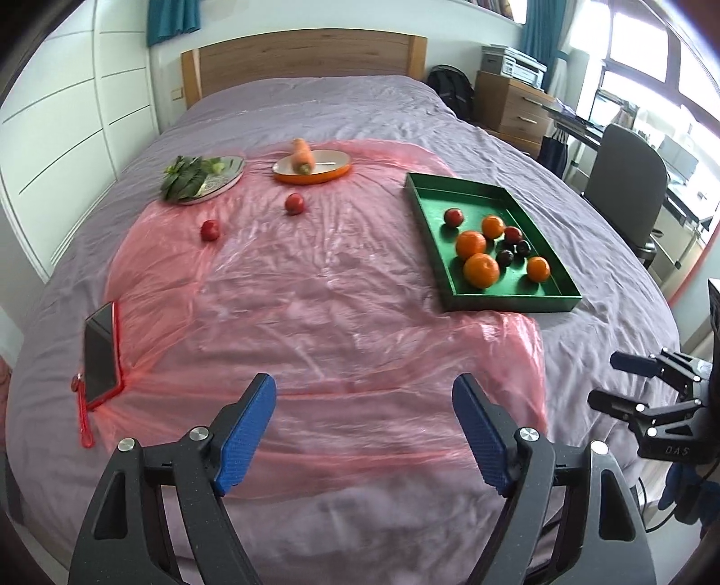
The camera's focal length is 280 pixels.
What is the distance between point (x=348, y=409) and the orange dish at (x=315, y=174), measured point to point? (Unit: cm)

The distance is about 42.9 cm.

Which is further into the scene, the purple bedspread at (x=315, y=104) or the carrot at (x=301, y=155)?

The purple bedspread.

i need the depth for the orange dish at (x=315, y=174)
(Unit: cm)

48.2 cm from the camera.

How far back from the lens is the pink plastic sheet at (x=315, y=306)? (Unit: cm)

The camera is 30.1 cm from the pink plastic sheet at (x=315, y=306).

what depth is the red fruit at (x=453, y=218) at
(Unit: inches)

The depth is 15.8 in.

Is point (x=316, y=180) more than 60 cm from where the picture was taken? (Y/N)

N

